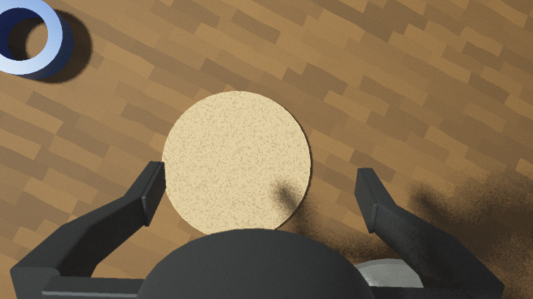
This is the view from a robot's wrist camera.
need to line the fingers up with the coaster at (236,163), which way, left or right? Reply in plain English. My answer: left.
how much further forward from the jaw tips to the roll of tape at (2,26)
No need to be exact. Reply in plain English. 0.10 m forward.
Is point (150,125) within a radius of 0.3 m around the gripper fingertips? yes
